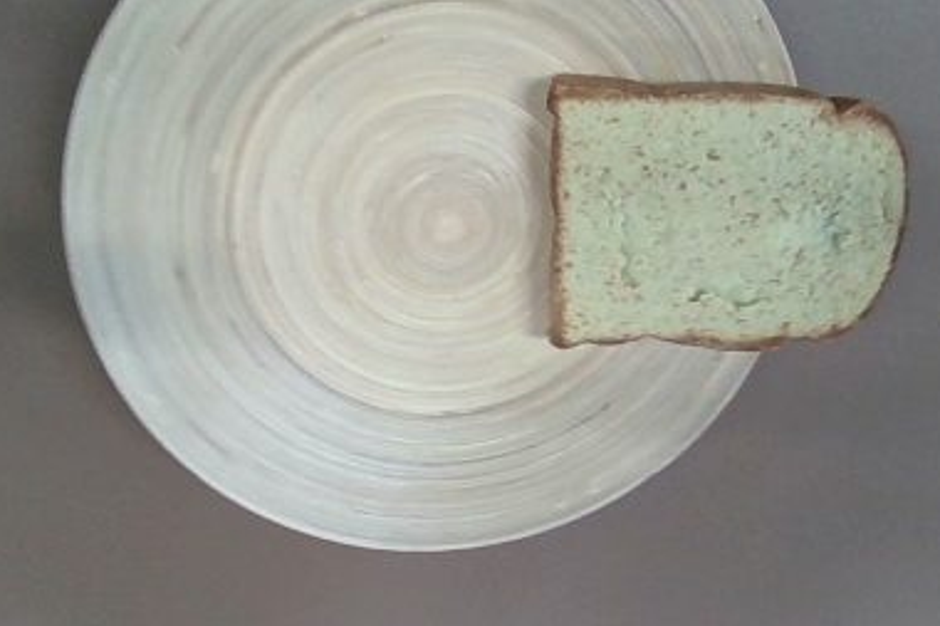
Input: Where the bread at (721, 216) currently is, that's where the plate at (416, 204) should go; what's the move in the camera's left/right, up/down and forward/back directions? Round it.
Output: Right by 12 cm, down by 1 cm, back by 2 cm
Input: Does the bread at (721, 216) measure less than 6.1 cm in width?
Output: No
